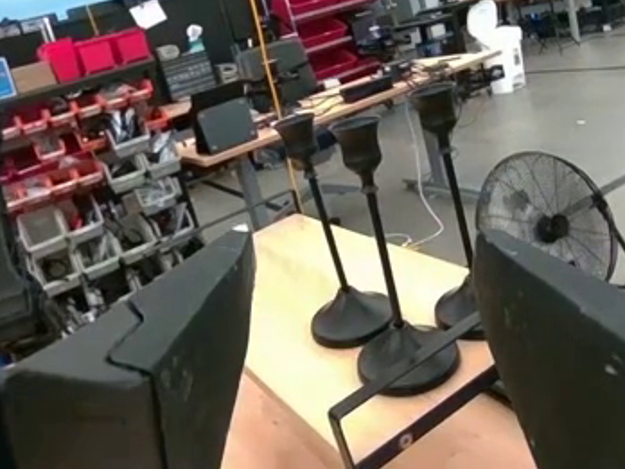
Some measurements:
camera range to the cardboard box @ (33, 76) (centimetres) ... 220.9
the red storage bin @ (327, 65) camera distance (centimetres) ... 440.6
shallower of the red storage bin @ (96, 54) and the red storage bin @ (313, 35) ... red storage bin @ (96, 54)
